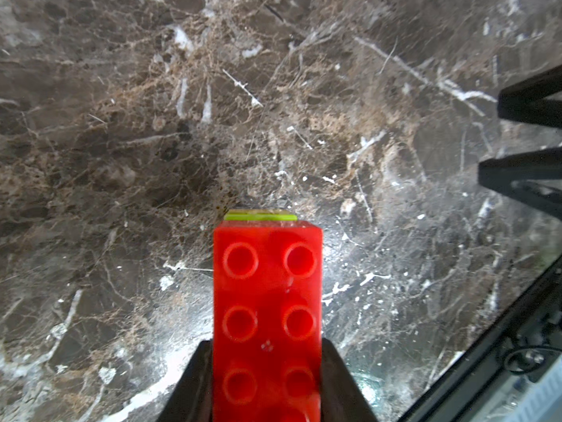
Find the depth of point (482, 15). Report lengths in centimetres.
It's roughly 26.0 cm from the lens.
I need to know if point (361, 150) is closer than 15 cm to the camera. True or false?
False
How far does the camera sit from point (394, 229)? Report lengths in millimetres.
Roughly 241 mm from the viewpoint.
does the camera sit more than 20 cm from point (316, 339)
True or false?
False
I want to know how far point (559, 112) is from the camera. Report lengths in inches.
Approximately 6.2 in.
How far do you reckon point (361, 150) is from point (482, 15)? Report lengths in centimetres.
Estimated: 18.3 cm.
